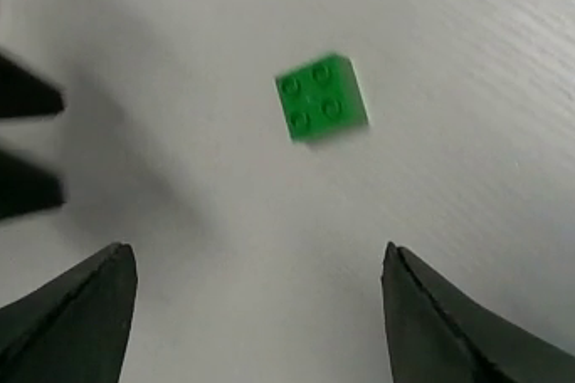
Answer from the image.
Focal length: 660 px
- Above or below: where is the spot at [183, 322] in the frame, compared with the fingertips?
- Below
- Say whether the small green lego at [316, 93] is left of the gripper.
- No
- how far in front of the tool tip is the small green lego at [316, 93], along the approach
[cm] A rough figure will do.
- 14 cm
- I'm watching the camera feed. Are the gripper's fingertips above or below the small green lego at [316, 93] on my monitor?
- Below
